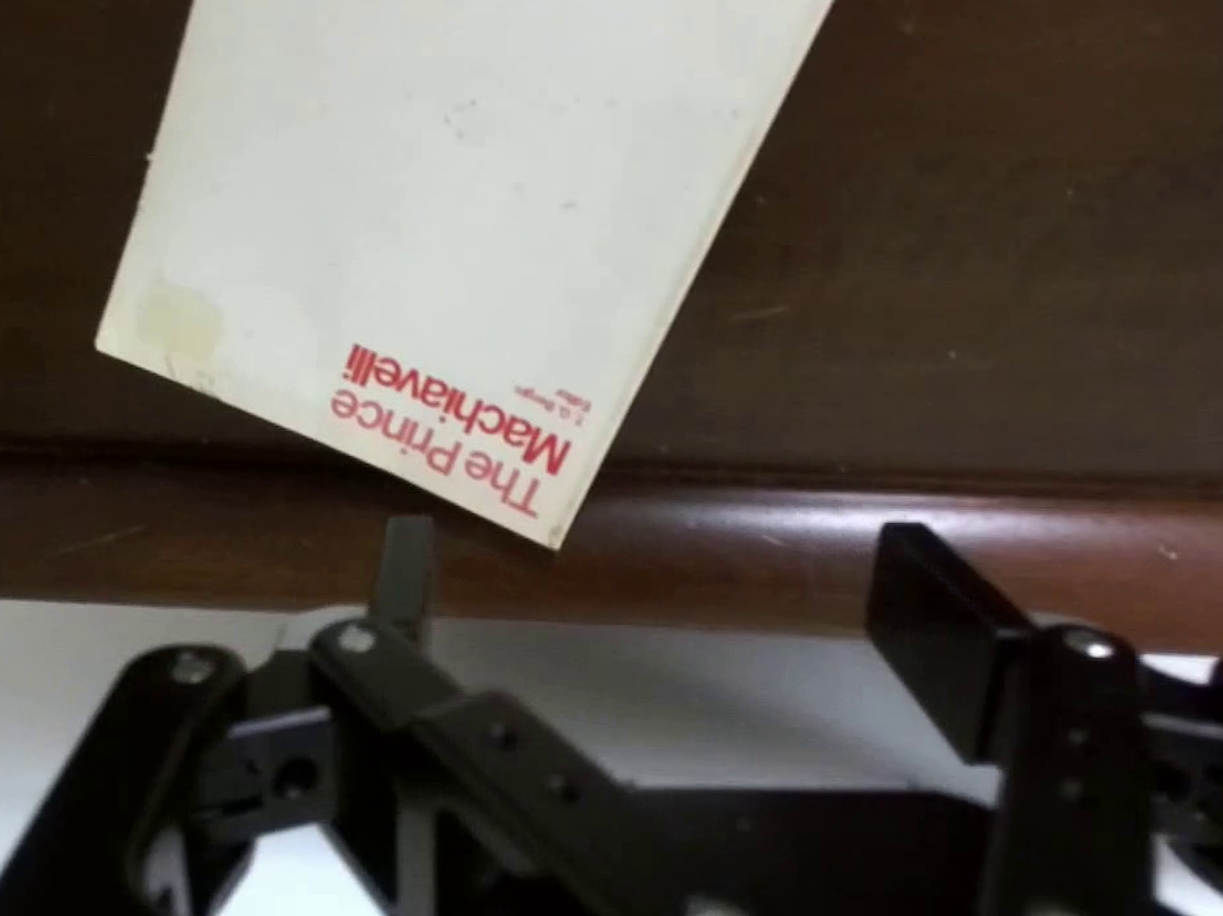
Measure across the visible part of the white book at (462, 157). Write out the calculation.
Physical span ≈ 12.8 cm
Opposite edges: (185, 35), (702, 263)
Span in the image = sqrt((702 - 185)^2 + (263 - 35)^2) = 565 px
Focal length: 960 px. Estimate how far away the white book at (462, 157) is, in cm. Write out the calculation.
Distance from the camera = focal length * physical span / span in the image = 960 * 12.8 / 565 = 21.7 cm
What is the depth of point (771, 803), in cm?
9.3
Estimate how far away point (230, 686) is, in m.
0.109
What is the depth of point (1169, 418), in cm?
23.9
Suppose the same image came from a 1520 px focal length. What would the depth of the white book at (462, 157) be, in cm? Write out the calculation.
Distance from the camera = focal length * physical span / span in the image = 1520 * 12.8 / 565 = 34.4 cm
